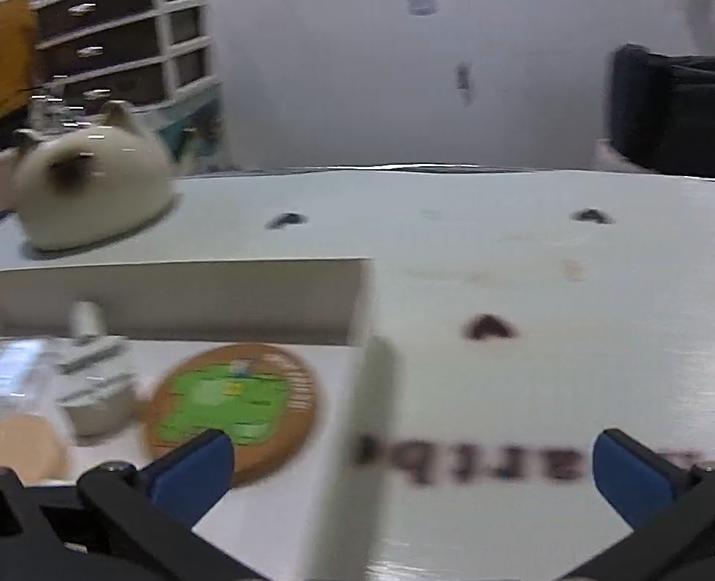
Q1. How far does the table near (x=631, y=286) lie from the point of view of this shot (inches)? Round it.
A1. 13

Q2. So how far away from us is pixel (x=391, y=84) in this picture (inches)? Round it.
A2. 43

Q3. Pixel (x=473, y=111) and pixel (x=528, y=441): which is further from the camera?
A3. pixel (x=473, y=111)

Q4. Between pixel (x=579, y=394) and the table near (x=631, y=286), how far is it (inches)? Round it.
A4. 4

Q5. what depth is pixel (x=650, y=245) at
In inches, please. Round it.
A5. 15

Q6. Pixel (x=215, y=335) vs pixel (x=579, y=229): is the first one nearer the camera?
A6. yes

Q7. How far does the camera sit from pixel (x=579, y=394) (inches)? Round it.
A7. 11

